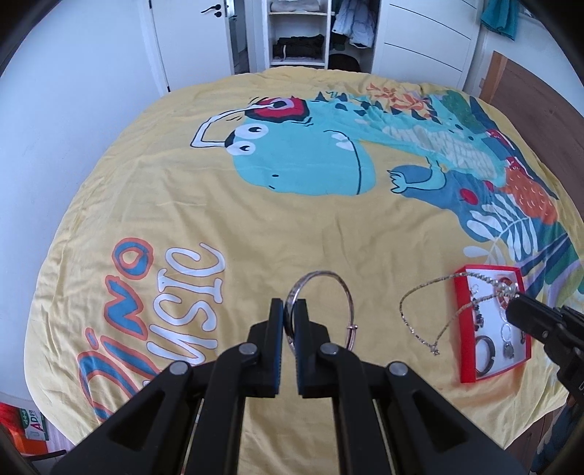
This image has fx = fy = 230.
1. Depth check: is the spot at (434, 253) in front of the spot at (382, 343) from the camera's point of view?
no
2. Which of the two, the spot at (457, 232) or the spot at (128, 304), is further from the camera?
the spot at (457, 232)
3. how far away is the spot at (372, 429) from the camera in this shot
Answer in inches.
approx. 1.6 in
4. what is distance between the spot at (382, 343) and the spot at (128, 304)
Answer in inches.
approx. 16.1 in
5. How much farther than the spot at (245, 363) is the spot at (311, 255) from the camera? Answer in inches.
approx. 11.3 in
6. Please compute the straight-line distance between the spot at (372, 429) and the spot at (434, 253). Answer in inches.
approx. 15.6 in
